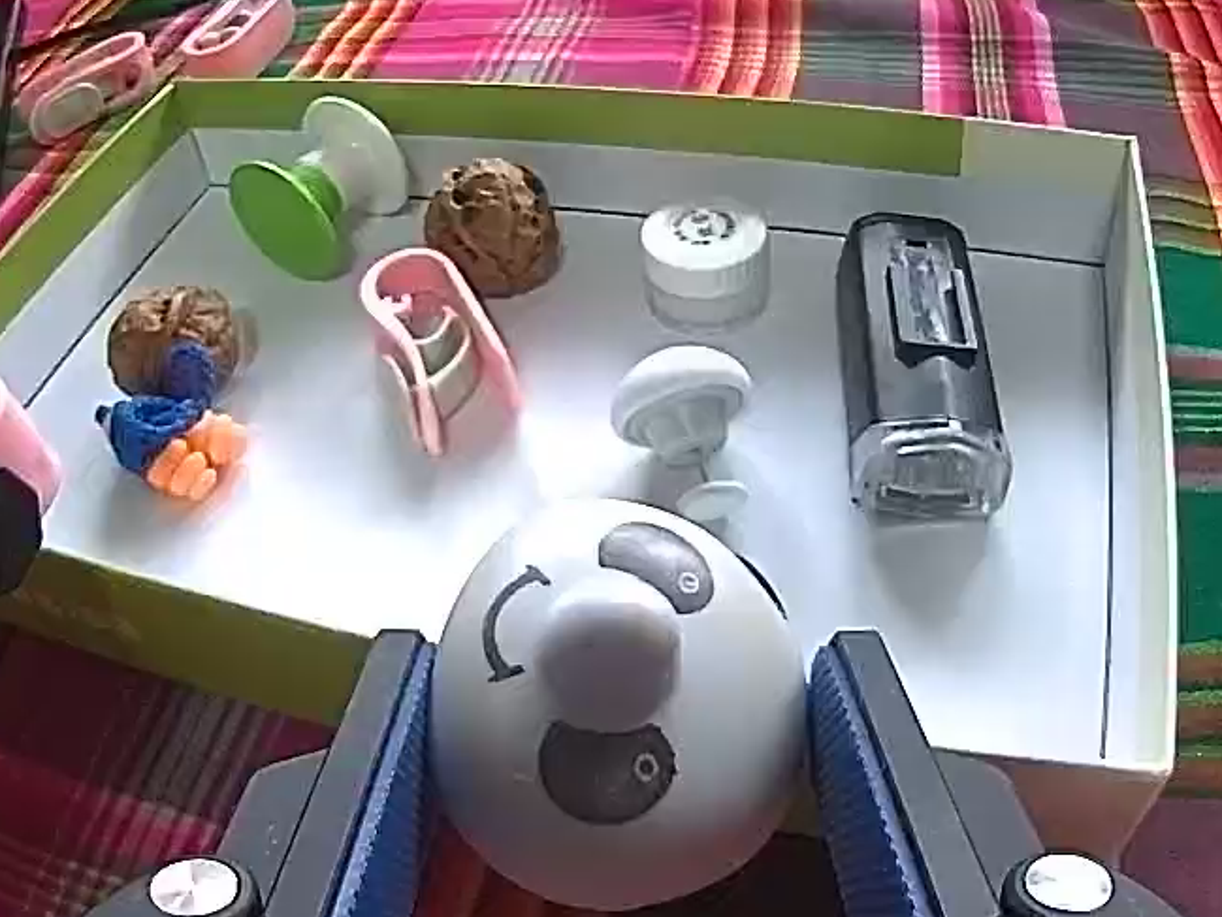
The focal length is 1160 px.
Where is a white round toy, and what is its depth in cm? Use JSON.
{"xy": [618, 671], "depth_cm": 10.6}
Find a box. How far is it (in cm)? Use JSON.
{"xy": [1025, 627], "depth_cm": 18.5}
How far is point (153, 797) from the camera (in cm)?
18.1
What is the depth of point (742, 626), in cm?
11.6
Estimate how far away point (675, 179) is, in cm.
26.4
